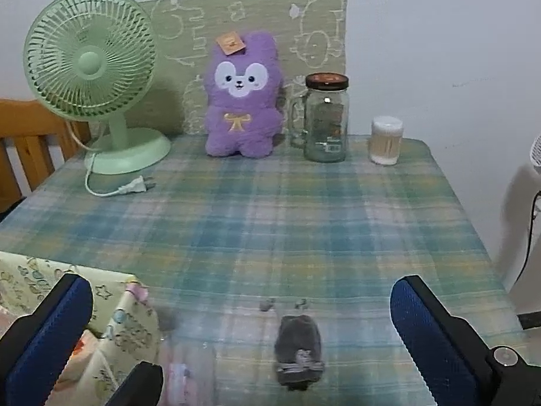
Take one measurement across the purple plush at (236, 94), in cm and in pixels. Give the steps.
Physical size ≈ 12.3 cm
Endpoints: (208, 95), (278, 94)
Apparent size = √((278 − 208)² + (95 − 94)²) = 70 px
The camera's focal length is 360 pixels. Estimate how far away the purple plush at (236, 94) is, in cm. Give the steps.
Depth = focal length × physical size ÷ apparent size = 360 × 12.3 ÷ 70 = 63.3 cm
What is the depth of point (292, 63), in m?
0.66
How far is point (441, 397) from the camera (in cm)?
6.8
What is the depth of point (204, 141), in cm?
71.5
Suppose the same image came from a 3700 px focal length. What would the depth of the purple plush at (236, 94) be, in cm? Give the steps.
Depth = focal length × physical size ÷ apparent size = 3700 × 12.3 ÷ 70 = 650.1 cm
